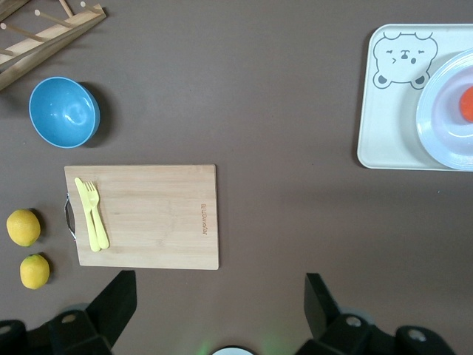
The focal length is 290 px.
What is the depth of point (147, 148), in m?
0.61
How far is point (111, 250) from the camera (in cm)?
65.3
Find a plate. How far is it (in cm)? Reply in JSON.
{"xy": [436, 125], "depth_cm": 55.4}
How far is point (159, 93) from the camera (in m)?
0.58
